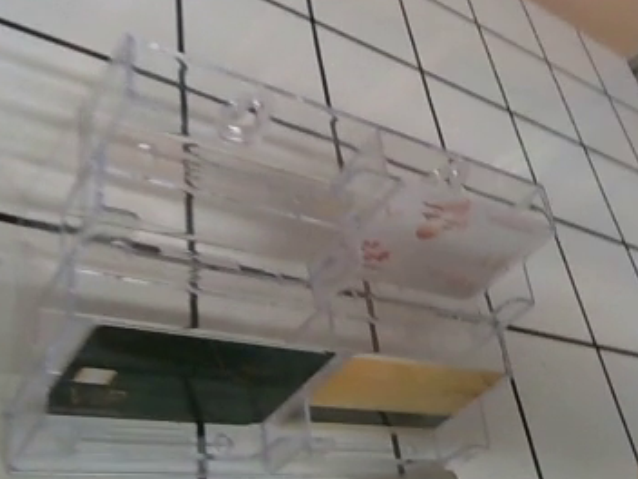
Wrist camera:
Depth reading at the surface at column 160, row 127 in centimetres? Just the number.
33.2
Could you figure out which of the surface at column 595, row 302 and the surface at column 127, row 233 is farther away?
surface at column 595, row 302
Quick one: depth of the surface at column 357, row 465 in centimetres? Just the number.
30.9
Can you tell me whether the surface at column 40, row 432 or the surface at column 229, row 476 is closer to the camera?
surface at column 40, row 432
